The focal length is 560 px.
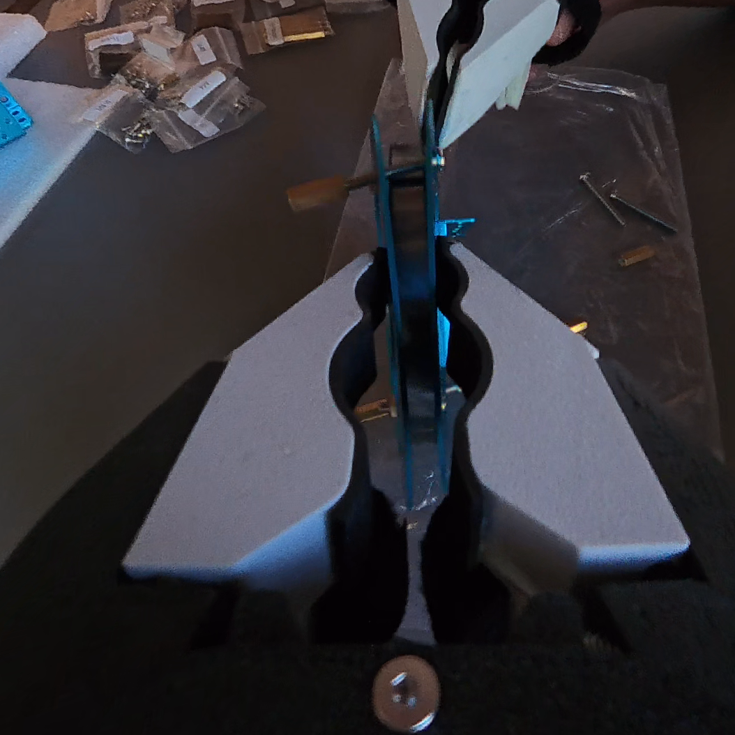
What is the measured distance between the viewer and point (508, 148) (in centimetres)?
29.5

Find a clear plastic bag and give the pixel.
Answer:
(583, 155)

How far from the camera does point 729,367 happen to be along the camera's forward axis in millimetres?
223

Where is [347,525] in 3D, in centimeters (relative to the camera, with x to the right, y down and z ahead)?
(-0.2, 1.9, 7.4)

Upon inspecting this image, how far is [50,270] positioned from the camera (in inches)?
11.72

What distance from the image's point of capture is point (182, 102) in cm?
33.1

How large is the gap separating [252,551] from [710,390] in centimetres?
21.6

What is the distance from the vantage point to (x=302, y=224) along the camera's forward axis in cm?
29.0

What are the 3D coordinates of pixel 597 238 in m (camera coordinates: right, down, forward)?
(0.114, -0.064, 0.260)

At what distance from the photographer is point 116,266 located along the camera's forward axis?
293 mm

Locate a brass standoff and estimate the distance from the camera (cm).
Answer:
(637, 255), 25.0 cm

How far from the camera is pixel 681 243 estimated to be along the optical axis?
9.93 inches

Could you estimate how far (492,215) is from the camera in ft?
0.904
